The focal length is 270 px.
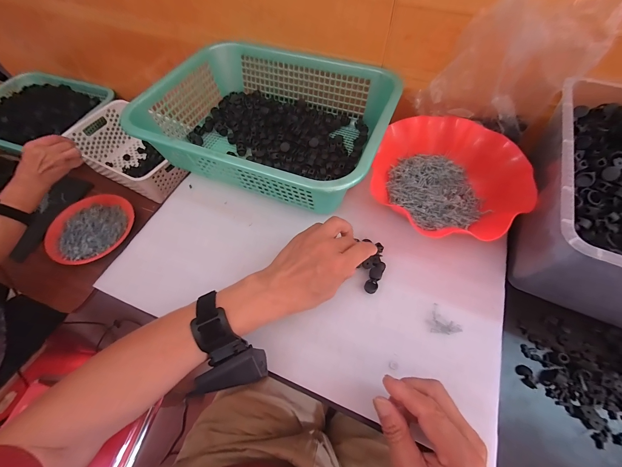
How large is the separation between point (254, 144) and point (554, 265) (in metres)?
0.461

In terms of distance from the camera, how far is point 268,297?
0.291 m

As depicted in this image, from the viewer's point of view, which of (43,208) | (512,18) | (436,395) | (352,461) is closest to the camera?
(436,395)

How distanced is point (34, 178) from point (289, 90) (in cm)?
54.9

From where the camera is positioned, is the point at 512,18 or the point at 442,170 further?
the point at 442,170

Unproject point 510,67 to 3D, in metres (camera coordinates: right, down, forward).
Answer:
(0.263, -0.219, 0.359)

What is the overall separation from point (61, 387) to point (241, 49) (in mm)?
588

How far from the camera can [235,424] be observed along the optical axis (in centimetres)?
40.4

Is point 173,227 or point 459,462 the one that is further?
point 173,227

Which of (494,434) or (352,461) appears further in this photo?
(352,461)

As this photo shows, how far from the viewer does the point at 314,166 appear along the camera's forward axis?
1.503 feet

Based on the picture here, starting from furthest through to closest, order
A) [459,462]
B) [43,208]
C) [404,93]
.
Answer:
[43,208]
[404,93]
[459,462]

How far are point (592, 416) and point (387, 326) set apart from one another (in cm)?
22.5

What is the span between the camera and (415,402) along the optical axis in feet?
0.764

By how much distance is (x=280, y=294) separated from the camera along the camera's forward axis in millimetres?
293

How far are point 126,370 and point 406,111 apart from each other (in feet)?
1.849

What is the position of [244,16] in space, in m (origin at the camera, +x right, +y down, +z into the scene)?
(-0.128, -0.419, 0.528)

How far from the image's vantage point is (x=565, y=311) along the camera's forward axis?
35.0 centimetres

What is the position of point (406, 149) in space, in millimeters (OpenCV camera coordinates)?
(163, -142, 462)

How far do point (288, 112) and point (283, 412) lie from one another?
52.2 centimetres

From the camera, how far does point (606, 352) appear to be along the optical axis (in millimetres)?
326

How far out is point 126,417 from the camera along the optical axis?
0.884ft

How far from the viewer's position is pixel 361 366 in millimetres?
322
